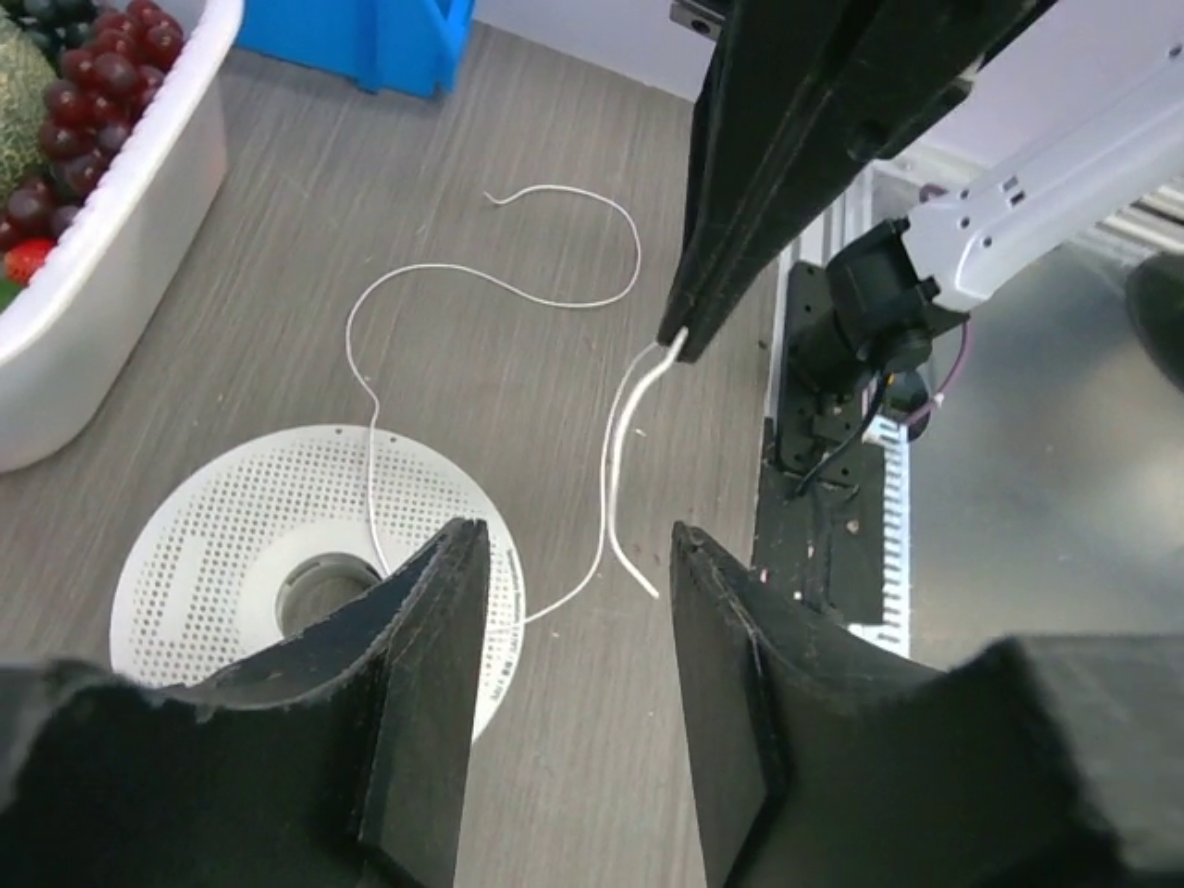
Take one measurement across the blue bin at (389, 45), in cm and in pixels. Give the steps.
Real size ≈ 17.0 cm
Edge pixels: (248, 48), (463, 48)
Apparent size = 463 - 248 = 215 px
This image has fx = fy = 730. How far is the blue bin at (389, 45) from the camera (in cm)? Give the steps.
Distance from the camera = focal length · real size / apparent size = 730 · 17.0 / 215 = 57.7 cm
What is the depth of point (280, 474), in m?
0.385
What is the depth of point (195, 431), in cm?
44.6
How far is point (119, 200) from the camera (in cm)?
33.0
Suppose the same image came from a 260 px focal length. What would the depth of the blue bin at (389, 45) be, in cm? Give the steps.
Distance from the camera = focal length · real size / apparent size = 260 · 17.0 / 215 = 20.6 cm
